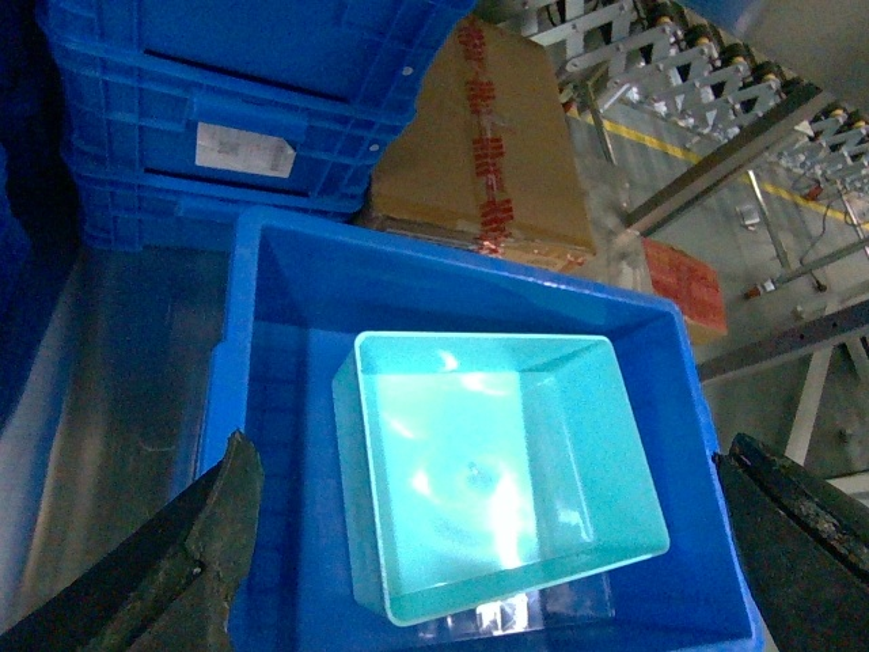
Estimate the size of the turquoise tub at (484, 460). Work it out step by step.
Real size ≈ 25.0 cm
Endpoints: (449, 332), (521, 593)
Apparent size = √((521 - 449)² + (593 - 332)²) = 271 px
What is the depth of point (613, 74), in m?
1.16
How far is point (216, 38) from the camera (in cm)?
44.5
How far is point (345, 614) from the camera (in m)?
0.50
